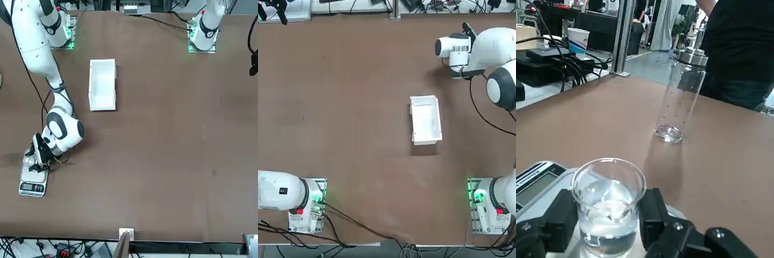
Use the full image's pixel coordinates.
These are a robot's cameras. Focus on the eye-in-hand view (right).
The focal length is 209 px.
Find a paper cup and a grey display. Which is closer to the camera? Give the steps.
Paper cup: at (578, 43), depth ≈ 67.1 cm
Grey display: at (535, 188), depth ≈ 23.3 cm
Compare the depths: 23.3 < 67.1
Answer: grey display
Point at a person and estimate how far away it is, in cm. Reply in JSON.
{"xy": [745, 49], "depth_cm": 74.8}
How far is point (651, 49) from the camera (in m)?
6.574
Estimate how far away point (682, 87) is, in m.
0.361
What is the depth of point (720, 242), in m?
0.091
